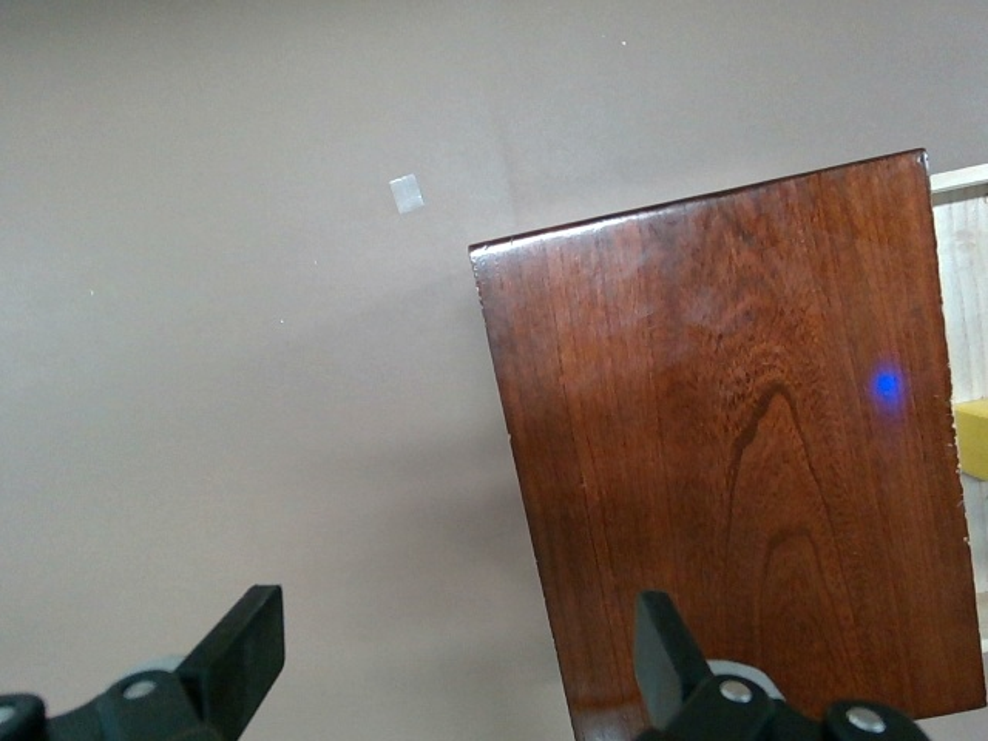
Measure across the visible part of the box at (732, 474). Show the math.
True size ≈ 25.4 cm
Edges: (527, 519), (952, 427)
Size in pixels = √((952 - 527)² + (519 - 427)²) = 435 px
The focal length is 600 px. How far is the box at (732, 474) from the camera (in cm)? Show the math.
Depth = focal length × true size / size in pixels = 600 × 25.4 / 435 = 35.0 cm
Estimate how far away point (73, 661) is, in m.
0.621
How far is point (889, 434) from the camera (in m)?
0.346
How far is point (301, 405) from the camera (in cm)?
57.2
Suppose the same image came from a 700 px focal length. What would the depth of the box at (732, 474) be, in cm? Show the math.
Depth = focal length × true size / size in pixels = 700 × 25.4 / 435 = 40.9 cm
